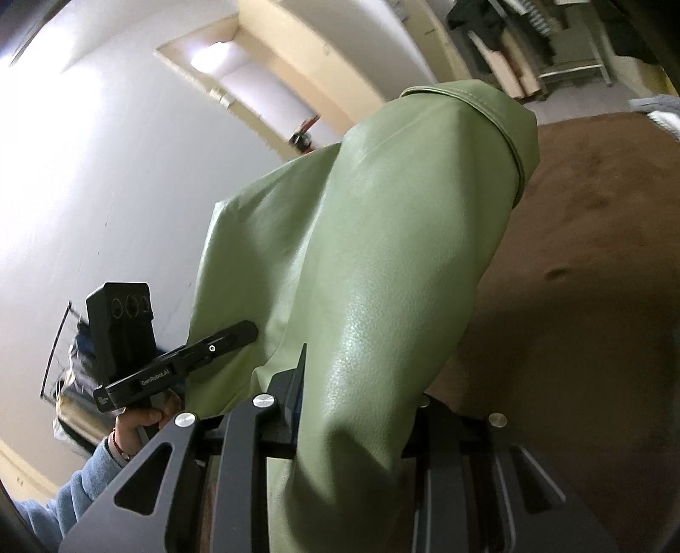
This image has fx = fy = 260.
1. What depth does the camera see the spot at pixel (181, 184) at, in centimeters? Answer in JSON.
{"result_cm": 130.8}
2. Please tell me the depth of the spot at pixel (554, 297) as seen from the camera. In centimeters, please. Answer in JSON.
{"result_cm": 21.0}
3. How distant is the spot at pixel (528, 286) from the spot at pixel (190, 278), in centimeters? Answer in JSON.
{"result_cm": 157.5}
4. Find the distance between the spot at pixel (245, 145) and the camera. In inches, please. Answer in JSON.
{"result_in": 61.6}
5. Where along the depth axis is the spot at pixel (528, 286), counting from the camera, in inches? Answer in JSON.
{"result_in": 9.5}
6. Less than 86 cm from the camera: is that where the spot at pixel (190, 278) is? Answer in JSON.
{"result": false}
